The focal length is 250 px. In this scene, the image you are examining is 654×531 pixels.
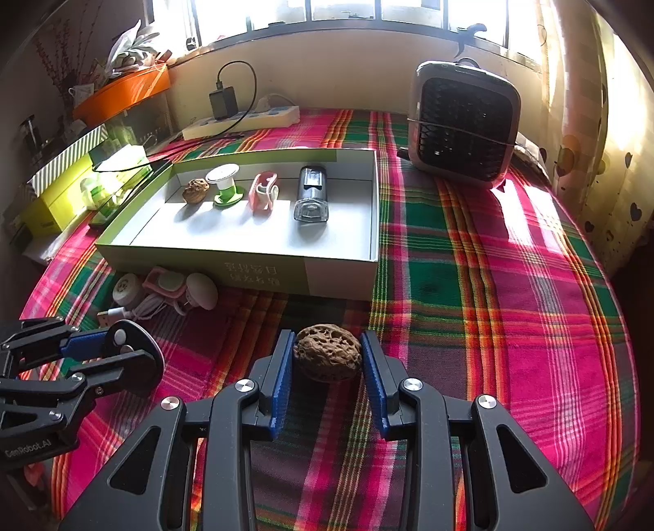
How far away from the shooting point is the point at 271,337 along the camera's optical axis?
14.0 centimetres

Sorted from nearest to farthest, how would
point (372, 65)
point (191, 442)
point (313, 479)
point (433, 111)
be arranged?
point (191, 442)
point (313, 479)
point (433, 111)
point (372, 65)

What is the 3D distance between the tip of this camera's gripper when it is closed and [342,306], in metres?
0.029

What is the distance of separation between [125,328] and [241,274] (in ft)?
0.272

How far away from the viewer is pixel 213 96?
370 millimetres

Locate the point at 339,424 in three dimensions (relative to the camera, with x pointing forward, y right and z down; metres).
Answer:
(0.107, 0.007, 0.073)

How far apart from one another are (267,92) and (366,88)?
21.9cm

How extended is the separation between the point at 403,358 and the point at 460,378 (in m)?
0.035

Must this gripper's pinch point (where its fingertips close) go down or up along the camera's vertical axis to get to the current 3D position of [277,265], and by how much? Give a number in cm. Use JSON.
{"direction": "up", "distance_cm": 4.1}

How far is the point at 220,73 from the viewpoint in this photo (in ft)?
1.346

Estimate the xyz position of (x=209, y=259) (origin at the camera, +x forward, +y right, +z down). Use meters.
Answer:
(0.141, -0.070, -0.009)

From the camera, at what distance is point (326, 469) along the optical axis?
92mm

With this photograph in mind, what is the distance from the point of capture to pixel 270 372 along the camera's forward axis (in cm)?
8.7

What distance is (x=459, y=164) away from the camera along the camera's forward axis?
21.6 centimetres

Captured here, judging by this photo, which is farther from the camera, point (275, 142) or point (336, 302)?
point (275, 142)

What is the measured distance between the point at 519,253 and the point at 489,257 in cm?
3.9

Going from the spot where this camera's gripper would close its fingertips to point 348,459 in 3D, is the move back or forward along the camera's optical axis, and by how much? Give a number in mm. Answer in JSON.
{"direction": "back", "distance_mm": 34}

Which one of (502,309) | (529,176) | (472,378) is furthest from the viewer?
(529,176)

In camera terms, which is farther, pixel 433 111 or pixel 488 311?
pixel 433 111

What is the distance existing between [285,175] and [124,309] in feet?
0.649

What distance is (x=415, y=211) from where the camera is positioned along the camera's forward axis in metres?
0.209

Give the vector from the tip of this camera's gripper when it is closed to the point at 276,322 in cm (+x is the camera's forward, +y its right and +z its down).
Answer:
(1.7, -3.0, -0.7)

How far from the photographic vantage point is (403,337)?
5.31 inches

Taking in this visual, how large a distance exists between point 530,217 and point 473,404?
0.815ft

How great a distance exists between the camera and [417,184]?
23.8cm

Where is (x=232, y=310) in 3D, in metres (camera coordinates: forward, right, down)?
(0.153, -0.059, 0.023)

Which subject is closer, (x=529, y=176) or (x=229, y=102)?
(x=529, y=176)
